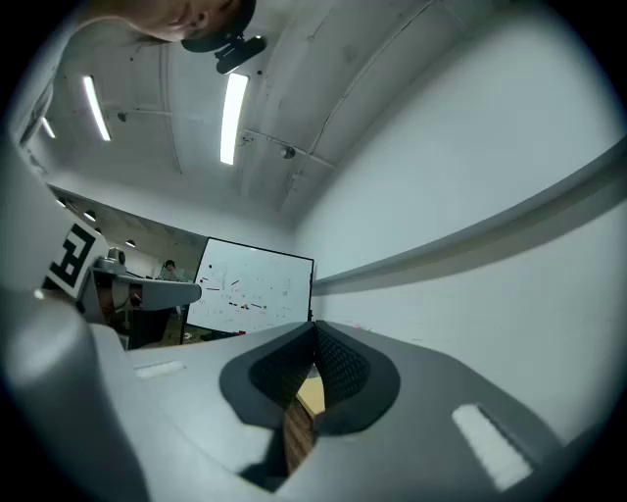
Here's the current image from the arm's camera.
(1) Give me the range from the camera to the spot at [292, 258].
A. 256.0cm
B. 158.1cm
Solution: B. 158.1cm
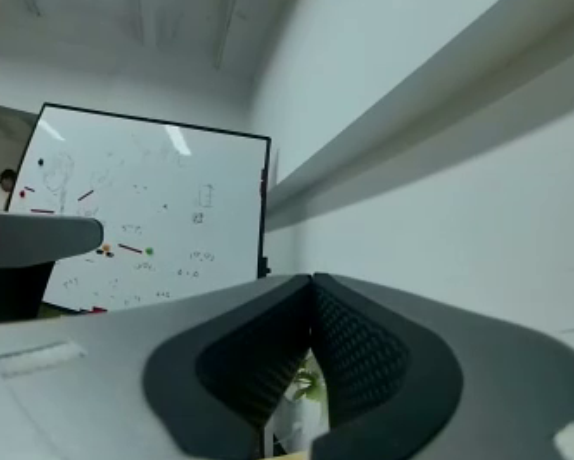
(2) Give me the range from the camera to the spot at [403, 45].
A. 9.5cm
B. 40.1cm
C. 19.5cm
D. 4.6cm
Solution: B. 40.1cm
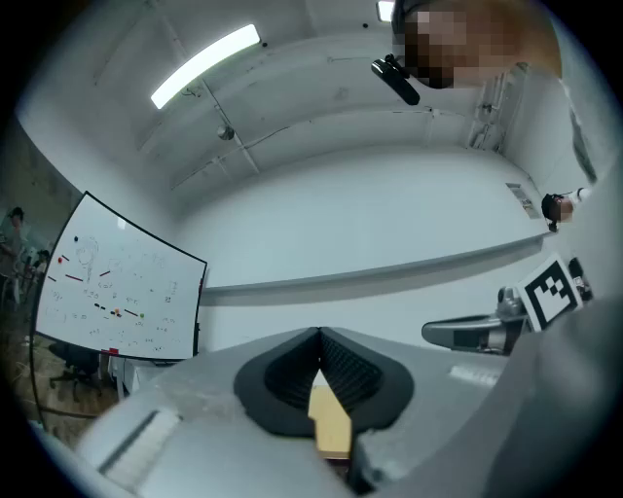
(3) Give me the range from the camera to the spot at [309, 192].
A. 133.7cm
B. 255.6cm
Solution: A. 133.7cm
